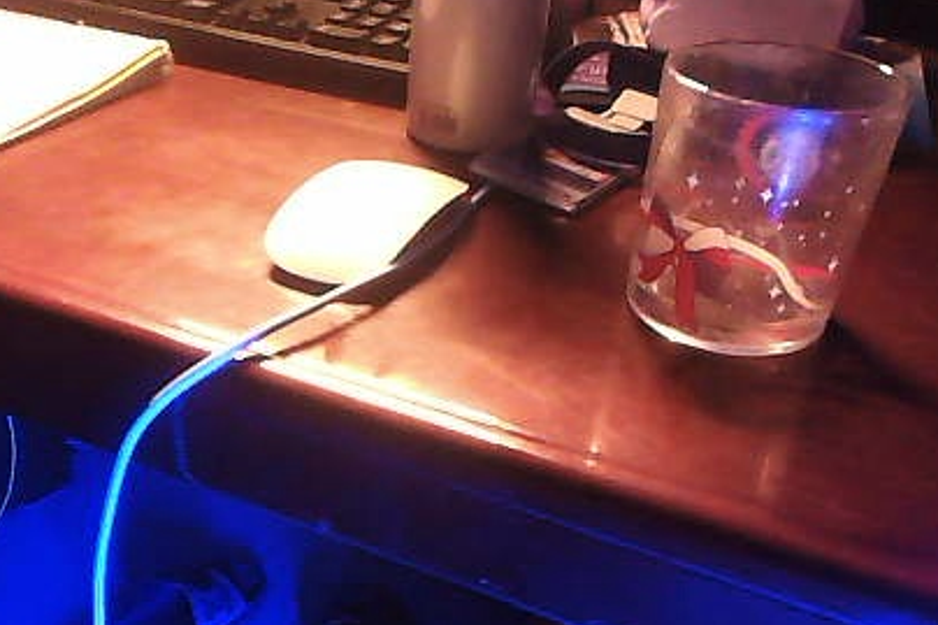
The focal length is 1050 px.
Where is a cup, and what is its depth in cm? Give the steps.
Location: (771, 142)
Opposite edges: (739, 353), (793, 44)
Apparent size = √((793 − 739)² + (353 − 44)²) = 314 px
Physical size ≈ 11.2 cm
Depth = focal length × physical size ÷ apparent size = 1050 × 11.2 ÷ 314 = 37.5 cm
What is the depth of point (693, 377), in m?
0.372
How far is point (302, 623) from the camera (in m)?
1.352
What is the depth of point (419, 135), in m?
0.540
